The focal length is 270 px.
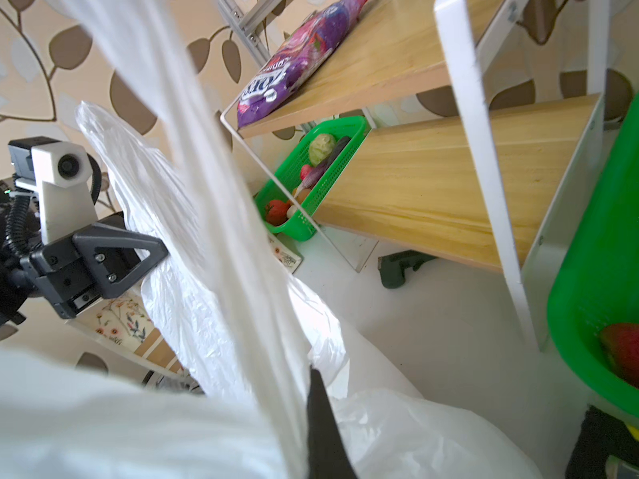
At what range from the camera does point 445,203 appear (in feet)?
0.99

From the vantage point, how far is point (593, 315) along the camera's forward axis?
267 millimetres

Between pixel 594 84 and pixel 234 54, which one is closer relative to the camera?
pixel 594 84

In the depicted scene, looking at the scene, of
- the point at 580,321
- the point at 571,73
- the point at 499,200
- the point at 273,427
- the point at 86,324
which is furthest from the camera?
the point at 86,324

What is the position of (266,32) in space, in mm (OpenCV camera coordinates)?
(-142, -513, 688)

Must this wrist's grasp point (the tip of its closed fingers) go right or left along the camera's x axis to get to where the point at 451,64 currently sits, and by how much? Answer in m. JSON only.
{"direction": "right", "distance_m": 0.064}

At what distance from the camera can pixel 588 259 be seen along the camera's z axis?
0.861 ft

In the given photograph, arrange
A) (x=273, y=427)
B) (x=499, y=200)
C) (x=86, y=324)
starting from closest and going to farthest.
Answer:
1. (x=273, y=427)
2. (x=499, y=200)
3. (x=86, y=324)

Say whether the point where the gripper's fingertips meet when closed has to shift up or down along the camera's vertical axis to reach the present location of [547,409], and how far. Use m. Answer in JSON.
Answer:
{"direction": "down", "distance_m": 0.113}

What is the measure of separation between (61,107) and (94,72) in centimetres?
10.0

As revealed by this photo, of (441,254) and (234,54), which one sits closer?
(441,254)

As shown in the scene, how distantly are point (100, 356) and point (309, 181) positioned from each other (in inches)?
26.59

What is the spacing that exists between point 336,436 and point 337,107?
7.14 inches

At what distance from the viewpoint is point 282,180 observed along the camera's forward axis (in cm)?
84.3

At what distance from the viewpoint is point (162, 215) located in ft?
0.75

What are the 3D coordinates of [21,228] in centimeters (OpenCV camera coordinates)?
(-29.5, -1.0, 24.8)

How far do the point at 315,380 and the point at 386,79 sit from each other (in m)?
0.15

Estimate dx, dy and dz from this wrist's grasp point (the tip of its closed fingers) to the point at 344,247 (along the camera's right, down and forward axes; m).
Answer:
(0.062, -0.032, 0.515)

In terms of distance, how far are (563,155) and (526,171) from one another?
2.9cm

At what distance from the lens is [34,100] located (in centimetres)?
50.0

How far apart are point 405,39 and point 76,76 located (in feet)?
2.32

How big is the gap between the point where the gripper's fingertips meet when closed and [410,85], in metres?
0.14

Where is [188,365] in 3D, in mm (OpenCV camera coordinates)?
(-120, 108, 241)

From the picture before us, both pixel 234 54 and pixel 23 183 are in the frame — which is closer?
pixel 23 183

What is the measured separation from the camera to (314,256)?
65.4cm

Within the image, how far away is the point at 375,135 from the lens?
1.551 ft

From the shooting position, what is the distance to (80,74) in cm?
53.6
